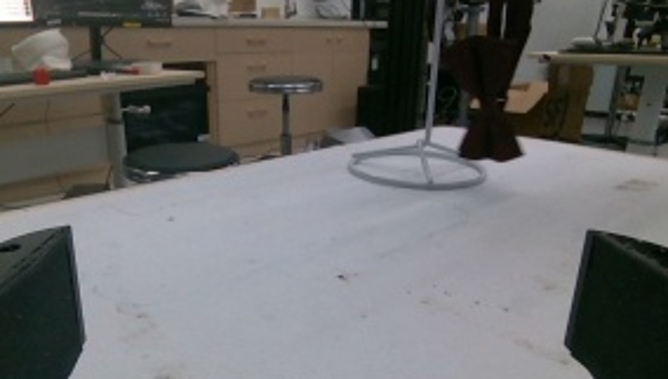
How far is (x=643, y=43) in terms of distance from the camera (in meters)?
2.019

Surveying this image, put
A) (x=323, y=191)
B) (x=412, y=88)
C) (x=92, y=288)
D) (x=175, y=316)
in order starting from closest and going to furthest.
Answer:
(x=175, y=316)
(x=92, y=288)
(x=323, y=191)
(x=412, y=88)

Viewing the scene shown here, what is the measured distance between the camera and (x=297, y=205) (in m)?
0.424

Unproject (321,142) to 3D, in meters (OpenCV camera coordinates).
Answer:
(-0.079, -0.253, 2.819)

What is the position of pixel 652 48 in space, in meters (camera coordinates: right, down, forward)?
(1.094, -0.485, 1.938)

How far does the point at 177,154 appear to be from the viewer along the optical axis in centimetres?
141.3

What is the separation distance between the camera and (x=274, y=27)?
3052 mm

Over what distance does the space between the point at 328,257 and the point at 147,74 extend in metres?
1.588

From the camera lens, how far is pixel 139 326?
0.790ft

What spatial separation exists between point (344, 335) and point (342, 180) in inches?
10.50

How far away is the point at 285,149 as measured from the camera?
2.378 meters

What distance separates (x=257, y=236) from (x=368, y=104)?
3.088m

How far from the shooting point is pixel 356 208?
0.425m

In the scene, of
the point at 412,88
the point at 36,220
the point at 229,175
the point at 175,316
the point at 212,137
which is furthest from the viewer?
the point at 212,137

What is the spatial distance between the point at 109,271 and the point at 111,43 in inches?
94.93

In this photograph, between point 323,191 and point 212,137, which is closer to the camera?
point 323,191

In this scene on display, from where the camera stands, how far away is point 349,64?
11.461ft

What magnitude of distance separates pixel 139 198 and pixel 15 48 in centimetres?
160.0

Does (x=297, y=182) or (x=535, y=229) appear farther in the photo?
(x=297, y=182)

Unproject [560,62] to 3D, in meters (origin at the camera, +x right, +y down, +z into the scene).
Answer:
(0.839, -0.471, 2.051)

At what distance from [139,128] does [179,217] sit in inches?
94.75

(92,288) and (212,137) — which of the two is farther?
(212,137)

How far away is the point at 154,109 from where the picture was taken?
2.639 m
